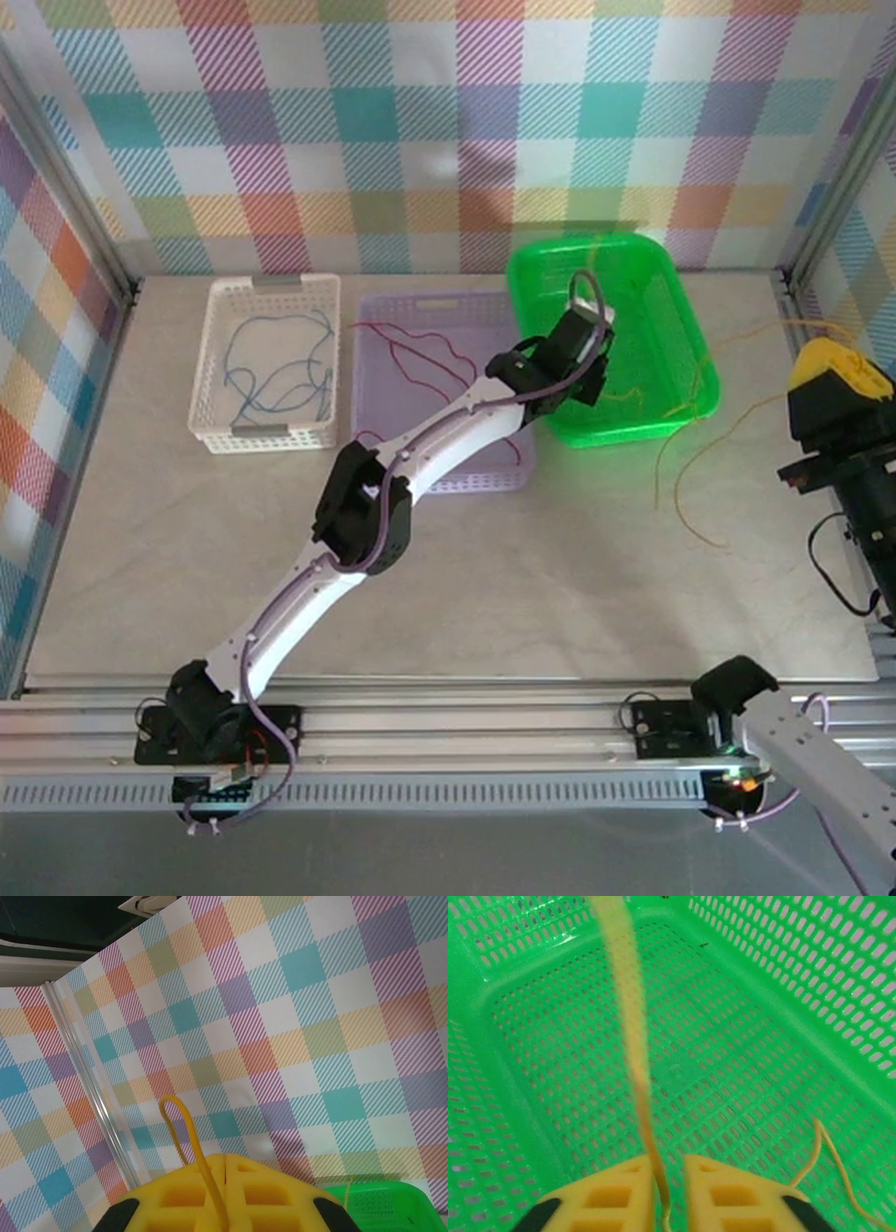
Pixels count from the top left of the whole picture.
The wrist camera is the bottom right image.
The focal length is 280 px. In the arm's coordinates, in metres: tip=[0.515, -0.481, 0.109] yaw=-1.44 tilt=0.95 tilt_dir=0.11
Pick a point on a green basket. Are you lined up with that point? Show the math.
Green basket: pixel (840, 1001)
Going straight down, the gripper lands at: (665, 1186)
Error right in the image ≈ 0.112 m
Error up in the image ≈ 0.104 m
Image right, in the arm's axes = (cos(yaw), sin(yaw)) = (cos(-1.44), sin(-1.44)) = (0.130, -0.991)
Image up, in the arm's axes = (-sin(yaw), cos(yaw)) = (0.991, 0.130)
Move = error right · image right + error up · image up = 0.112 · (0.130, -0.991) + 0.104 · (0.991, 0.130) = (0.118, -0.097) m
New position = tip + move = (0.515, -0.481) + (0.118, -0.097) = (0.633, -0.578) m
Length of the move = √(0.118² + (-0.097)²) = 0.153 m
Lined up (within 0.02 m)? 0.153 ≥ 0.02, so no
